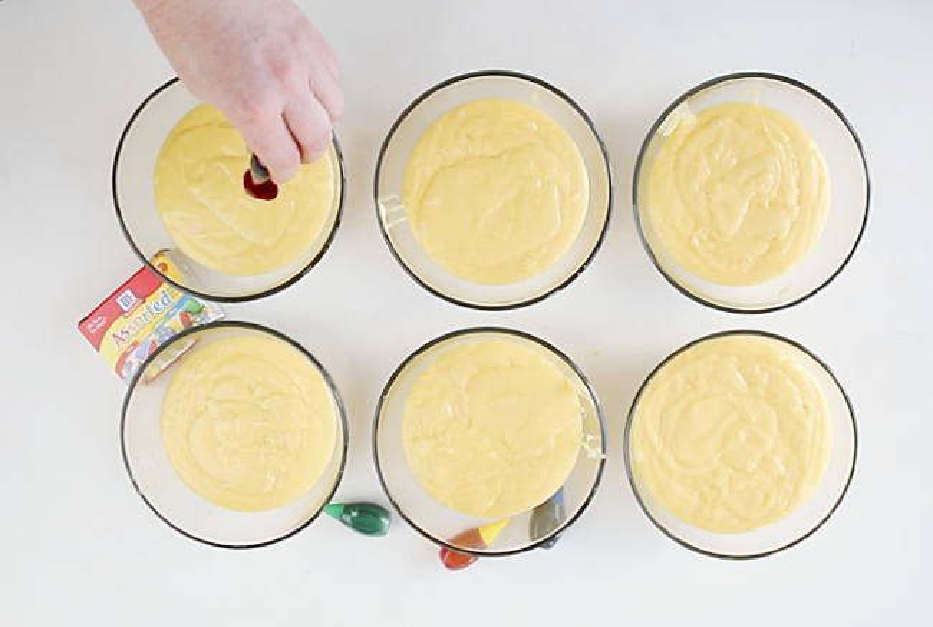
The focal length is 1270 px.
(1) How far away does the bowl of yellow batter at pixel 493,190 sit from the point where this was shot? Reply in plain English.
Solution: Its depth is about 0.977 m.
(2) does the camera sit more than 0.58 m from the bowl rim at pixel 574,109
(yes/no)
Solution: yes
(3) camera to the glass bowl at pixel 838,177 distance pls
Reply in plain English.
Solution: Its depth is about 0.997 m.
